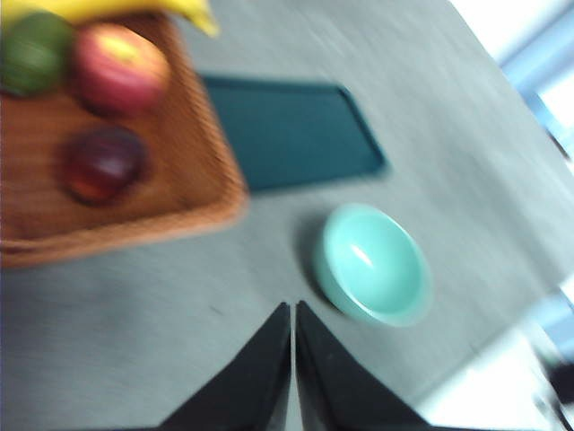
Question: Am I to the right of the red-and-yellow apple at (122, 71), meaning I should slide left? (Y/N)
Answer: Y

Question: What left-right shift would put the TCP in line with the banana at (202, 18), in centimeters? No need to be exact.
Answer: 8cm to the left

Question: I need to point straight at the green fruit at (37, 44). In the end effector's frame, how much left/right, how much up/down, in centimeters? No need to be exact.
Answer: 20cm to the left, then 8cm up

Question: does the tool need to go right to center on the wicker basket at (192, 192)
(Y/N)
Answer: N

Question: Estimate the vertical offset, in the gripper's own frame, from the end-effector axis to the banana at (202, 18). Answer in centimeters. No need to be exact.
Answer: 11cm up

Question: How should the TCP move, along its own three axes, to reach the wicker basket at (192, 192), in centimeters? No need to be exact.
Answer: 9cm to the left, then 4cm down, then 24cm forward

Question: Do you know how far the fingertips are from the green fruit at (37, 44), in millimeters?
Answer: 322mm

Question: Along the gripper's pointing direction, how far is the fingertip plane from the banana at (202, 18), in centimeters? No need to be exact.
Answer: 30cm

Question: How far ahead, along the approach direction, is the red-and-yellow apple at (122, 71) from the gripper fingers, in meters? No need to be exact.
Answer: 0.24m

